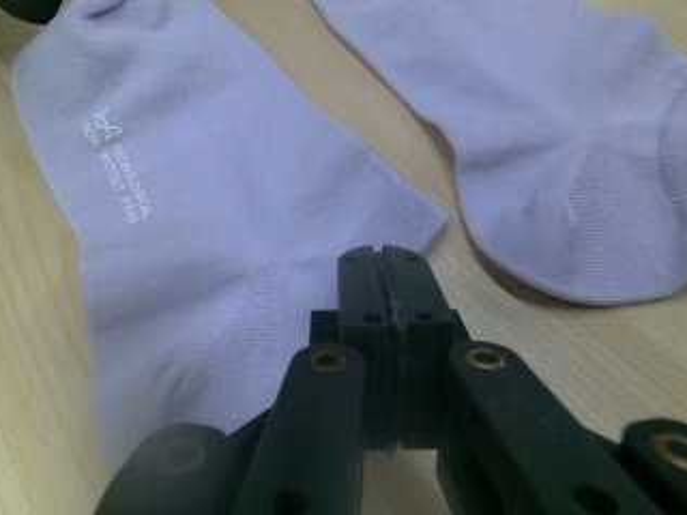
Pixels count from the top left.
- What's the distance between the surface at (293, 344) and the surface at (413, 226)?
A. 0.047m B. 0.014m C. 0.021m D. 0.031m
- A
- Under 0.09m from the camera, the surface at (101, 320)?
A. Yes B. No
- B
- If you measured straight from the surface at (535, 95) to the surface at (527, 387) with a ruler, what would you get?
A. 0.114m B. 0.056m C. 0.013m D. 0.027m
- A
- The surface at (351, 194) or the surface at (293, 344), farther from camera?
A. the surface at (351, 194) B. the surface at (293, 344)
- A
